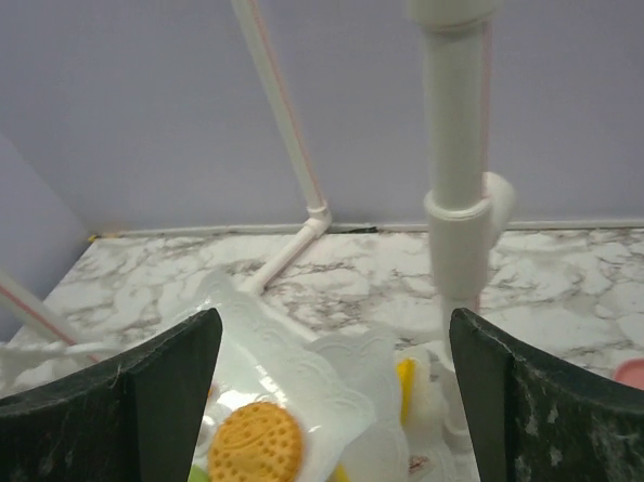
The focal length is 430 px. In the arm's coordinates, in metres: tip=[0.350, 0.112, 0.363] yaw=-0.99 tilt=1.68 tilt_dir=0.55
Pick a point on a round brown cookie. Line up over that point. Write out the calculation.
Round brown cookie: pixel (256, 450)
Spot straight below the gripper: (375, 418)
Gap right in the image: about -0.060 m
Gap up in the image: about -0.007 m
Image right, in the arm's axes = (cos(yaw), sin(yaw)) = (cos(-0.99), sin(-0.99)) = (0.549, -0.836)
Image up, in the arm's axes = (-sin(yaw), cos(yaw)) = (0.836, 0.549)
Move = gap right * image right + gap up * image up = -0.060 * (0.549, -0.836) + (-0.007) * (0.836, 0.549) = (-0.039, 0.046) m
Target = tip + move = (0.350, 0.112) + (-0.039, 0.046) = (0.311, 0.158) m
Length of the move = sqrt((-0.039)^2 + 0.046^2) = 0.060 m
Lined up already (within 0.02 m)? 0.060 >= 0.02, so no
